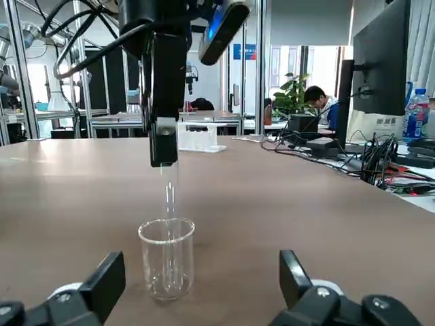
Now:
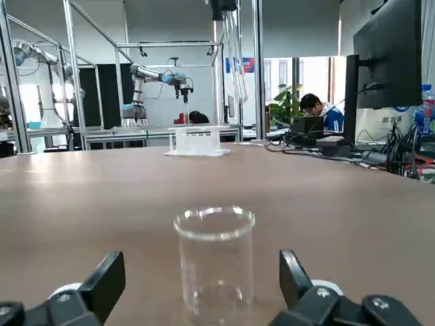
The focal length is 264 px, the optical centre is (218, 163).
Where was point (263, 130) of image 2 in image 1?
[261, 125]
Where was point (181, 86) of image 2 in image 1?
[186, 74]
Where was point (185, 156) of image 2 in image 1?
[184, 151]
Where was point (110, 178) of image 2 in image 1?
[112, 173]
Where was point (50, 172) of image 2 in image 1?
[58, 163]
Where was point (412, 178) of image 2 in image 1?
[380, 188]
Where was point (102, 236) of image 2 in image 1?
[103, 231]
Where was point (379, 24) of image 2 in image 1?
[373, 32]
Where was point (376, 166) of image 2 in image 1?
[353, 172]
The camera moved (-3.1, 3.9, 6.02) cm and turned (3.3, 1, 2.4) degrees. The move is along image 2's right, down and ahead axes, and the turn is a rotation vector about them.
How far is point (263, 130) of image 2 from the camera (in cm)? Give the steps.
In image 1: (261, 125)
Lens distortion: small
Corrected for the turn = (261, 125) rotated by (-3.3, -1, -2.4) degrees = (255, 139)
Shift in y = 139 - 130 = 9 px, too small to triangulate
Estimated depth ≈ 136.8 cm
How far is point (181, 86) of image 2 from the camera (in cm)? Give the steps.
In image 1: (186, 74)
Lens distortion: small
Corrected for the turn = (186, 74) rotated by (-3.3, -1, -2.4) degrees = (179, 92)
Shift in y = 92 - 86 = 6 px, too small to triangulate
Estimated depth ≈ 258.3 cm
